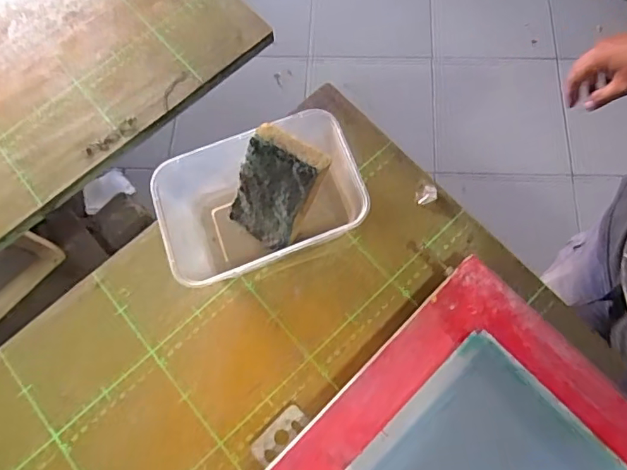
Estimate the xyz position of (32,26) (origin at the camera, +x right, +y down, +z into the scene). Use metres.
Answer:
(-0.320, -0.240, 0.583)

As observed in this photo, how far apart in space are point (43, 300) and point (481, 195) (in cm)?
115.2

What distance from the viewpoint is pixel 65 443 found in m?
0.470

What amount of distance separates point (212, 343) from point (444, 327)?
0.209 meters

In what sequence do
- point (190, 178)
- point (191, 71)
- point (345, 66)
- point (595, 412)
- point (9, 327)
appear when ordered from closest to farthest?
point (595, 412) → point (190, 178) → point (191, 71) → point (9, 327) → point (345, 66)

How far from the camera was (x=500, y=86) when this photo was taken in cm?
172.7

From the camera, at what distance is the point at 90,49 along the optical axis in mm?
568

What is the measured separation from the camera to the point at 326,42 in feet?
6.428

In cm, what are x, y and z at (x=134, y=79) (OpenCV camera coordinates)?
(-19.4, -17.1, 55.1)

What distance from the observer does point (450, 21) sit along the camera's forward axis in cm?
161.7

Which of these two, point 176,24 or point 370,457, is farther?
point 176,24

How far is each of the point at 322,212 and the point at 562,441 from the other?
0.910ft

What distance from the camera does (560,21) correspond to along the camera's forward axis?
155.3 centimetres

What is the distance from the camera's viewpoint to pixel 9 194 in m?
0.529

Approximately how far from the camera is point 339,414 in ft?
1.358

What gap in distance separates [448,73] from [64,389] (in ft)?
4.891

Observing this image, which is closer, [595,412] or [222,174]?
[595,412]

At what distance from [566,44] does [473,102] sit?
363mm

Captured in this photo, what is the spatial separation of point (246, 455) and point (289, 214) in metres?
0.207

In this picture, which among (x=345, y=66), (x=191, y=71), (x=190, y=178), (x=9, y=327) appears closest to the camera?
(x=190, y=178)

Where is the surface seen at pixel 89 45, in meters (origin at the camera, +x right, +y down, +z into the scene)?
(-0.250, -0.215, 0.569)

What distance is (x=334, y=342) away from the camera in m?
0.470

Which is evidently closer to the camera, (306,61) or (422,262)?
(422,262)
